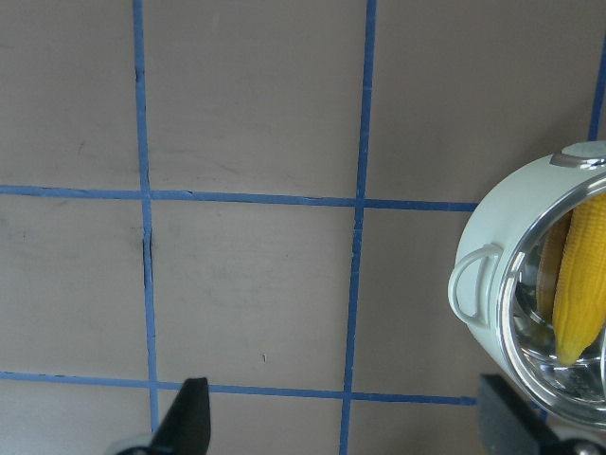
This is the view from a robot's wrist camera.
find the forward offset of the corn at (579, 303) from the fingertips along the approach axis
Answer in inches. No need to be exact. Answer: 10
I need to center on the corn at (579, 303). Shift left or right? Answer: right
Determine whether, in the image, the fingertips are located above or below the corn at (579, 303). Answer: below
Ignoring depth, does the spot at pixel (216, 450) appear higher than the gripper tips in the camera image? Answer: no
